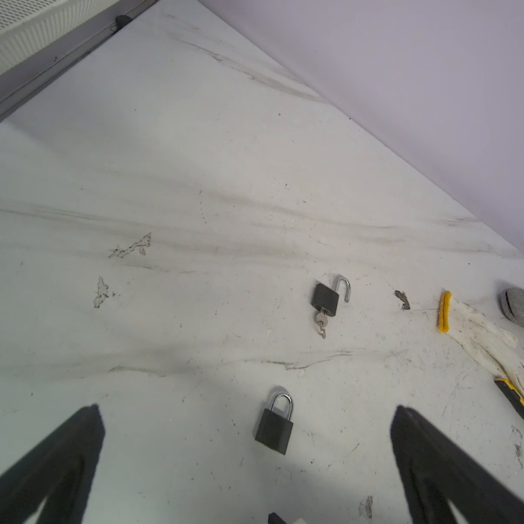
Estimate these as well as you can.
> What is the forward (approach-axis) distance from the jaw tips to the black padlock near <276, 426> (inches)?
approximately 5.0 inches
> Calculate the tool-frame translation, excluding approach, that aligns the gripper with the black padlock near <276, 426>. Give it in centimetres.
right 2.8 centimetres, down 18.0 centimetres
